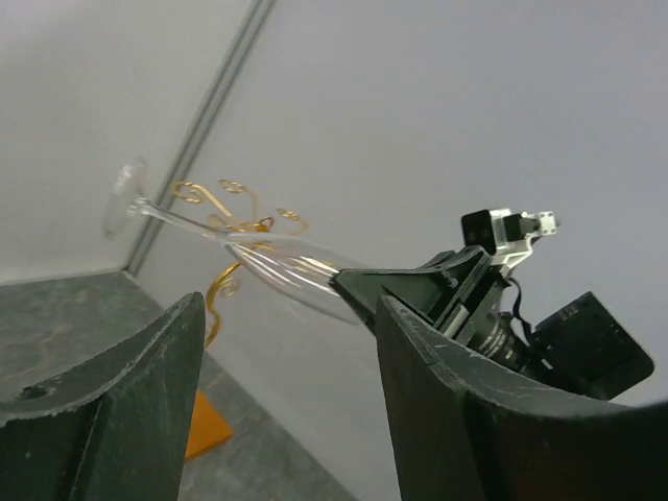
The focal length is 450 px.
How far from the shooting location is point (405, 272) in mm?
354

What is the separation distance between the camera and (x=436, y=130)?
2.356ft

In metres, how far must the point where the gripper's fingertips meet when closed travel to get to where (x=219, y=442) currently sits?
0.602

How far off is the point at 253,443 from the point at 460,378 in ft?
2.352

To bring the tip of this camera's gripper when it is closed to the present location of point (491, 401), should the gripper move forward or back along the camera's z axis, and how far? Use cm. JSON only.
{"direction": "back", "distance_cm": 7.9}

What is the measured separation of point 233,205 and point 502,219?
584mm

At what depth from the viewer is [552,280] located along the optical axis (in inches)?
26.43

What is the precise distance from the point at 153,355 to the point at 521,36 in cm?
73.1

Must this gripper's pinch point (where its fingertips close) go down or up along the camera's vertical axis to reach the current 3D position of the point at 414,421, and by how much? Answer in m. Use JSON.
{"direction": "down", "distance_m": 0.020}

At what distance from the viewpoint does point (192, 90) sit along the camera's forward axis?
818 mm

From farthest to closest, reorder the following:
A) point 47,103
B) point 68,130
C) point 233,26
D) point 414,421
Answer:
1. point 233,26
2. point 68,130
3. point 47,103
4. point 414,421

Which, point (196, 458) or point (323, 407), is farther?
point (323, 407)

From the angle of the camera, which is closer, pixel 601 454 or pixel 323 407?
pixel 601 454

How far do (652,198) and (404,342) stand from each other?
2.138 feet

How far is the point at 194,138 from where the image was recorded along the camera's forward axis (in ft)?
2.852

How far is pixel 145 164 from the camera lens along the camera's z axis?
0.828 metres

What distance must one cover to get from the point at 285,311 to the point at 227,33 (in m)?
0.520

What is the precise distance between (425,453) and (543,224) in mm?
342

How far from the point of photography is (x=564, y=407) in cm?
6.3

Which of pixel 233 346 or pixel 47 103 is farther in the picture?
pixel 233 346

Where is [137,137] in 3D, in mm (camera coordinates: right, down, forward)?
(-350, -201, 775)

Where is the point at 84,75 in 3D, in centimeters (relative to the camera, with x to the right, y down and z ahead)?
(-36.6, -25.5, 62.9)

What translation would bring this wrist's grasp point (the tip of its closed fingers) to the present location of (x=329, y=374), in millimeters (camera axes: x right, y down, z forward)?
(3, 202, 658)

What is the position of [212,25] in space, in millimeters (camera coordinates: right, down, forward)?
(-214, -393, 771)

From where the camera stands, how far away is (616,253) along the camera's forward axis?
640mm

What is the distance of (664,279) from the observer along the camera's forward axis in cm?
62.3

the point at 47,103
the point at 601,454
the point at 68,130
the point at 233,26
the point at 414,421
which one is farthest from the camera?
the point at 233,26
